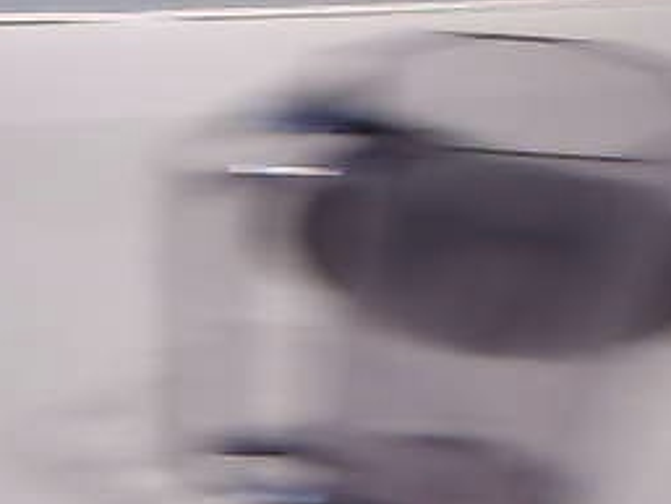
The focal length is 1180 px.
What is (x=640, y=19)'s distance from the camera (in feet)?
2.347

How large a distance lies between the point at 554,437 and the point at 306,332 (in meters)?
0.083

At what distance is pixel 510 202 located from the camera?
456mm

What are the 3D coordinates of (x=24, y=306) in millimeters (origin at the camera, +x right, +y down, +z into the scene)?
(-93, 16, 355)

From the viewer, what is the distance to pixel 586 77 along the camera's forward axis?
609 millimetres

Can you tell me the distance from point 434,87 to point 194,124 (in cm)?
12.9

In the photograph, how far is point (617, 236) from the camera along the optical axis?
1.424 ft

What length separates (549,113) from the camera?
1.816ft

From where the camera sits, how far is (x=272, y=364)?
334 millimetres

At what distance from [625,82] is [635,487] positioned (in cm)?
35.0

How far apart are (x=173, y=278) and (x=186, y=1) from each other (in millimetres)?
310

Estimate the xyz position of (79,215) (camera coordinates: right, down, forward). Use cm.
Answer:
(-8.9, -1.2, 41.8)

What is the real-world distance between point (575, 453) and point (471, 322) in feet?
0.232

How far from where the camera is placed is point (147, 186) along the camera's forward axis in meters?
0.444

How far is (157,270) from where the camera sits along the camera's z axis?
1.258 feet

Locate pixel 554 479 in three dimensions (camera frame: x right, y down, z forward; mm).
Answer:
(55, 57, 292)

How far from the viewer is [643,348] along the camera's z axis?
358mm
